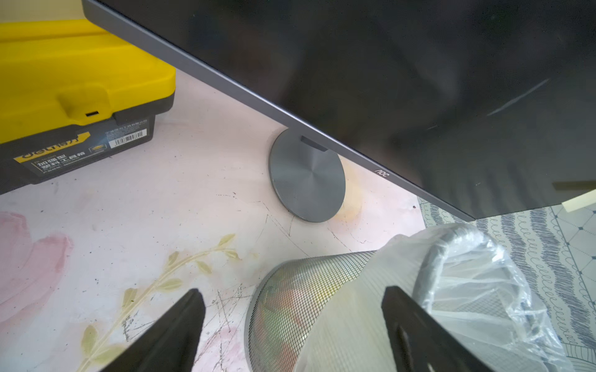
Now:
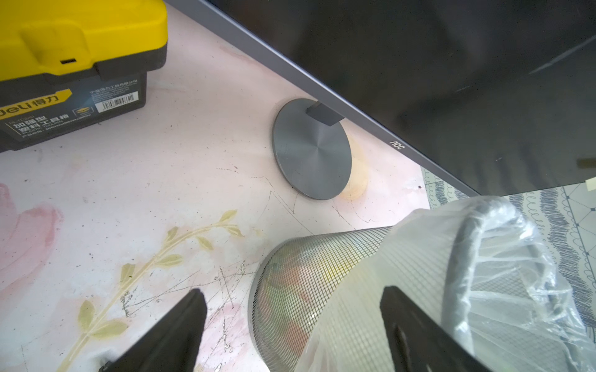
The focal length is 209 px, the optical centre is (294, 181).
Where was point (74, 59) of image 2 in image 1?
[97, 112]
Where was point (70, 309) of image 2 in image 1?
[74, 334]
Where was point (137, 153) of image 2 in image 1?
[143, 182]
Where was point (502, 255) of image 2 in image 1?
[480, 277]
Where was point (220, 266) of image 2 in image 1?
[218, 289]
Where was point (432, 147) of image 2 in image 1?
[415, 174]
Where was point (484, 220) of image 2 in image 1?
[447, 248]
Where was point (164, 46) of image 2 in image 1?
[172, 95]
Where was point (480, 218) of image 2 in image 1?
[444, 245]
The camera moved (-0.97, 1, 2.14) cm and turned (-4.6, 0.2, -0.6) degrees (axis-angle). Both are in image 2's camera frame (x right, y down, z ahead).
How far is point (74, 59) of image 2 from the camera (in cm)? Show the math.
Same point in image 1: (97, 112)
Lens distortion: small, but non-square pixels can throw off triangulation
Depth by eye ≈ 14.2 cm
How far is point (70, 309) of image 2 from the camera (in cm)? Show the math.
Same point in image 1: (74, 334)
Lens distortion: small, but non-square pixels can throw off triangulation
Depth by eye ≈ 20.8 cm
